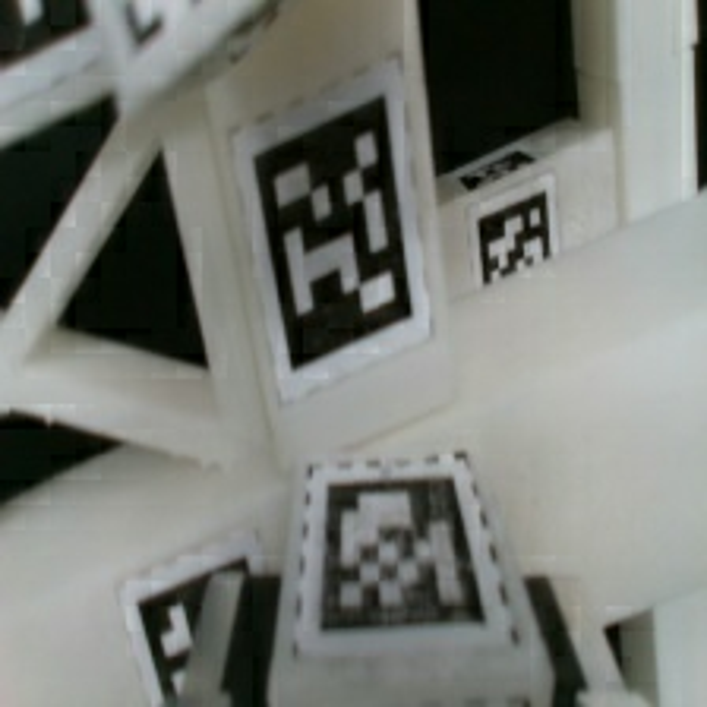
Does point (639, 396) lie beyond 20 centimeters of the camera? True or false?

false

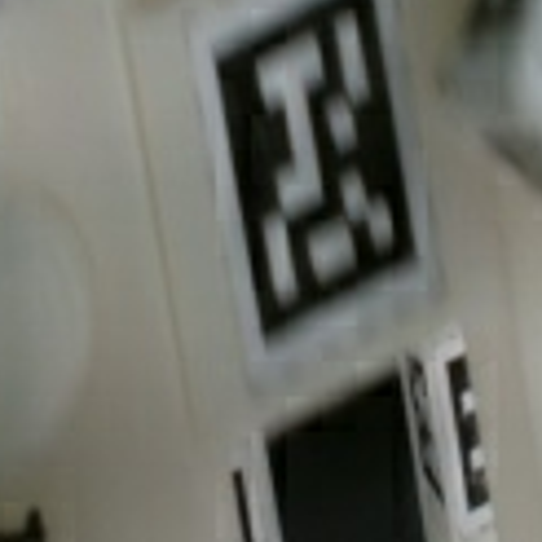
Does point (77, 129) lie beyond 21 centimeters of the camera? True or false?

false

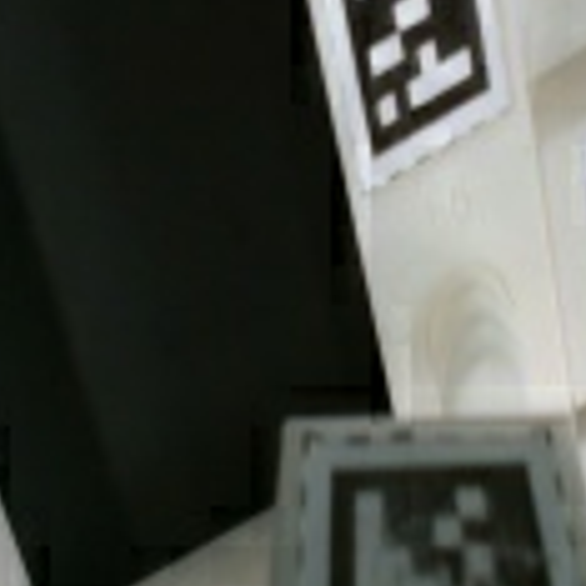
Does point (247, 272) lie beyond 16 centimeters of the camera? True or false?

true

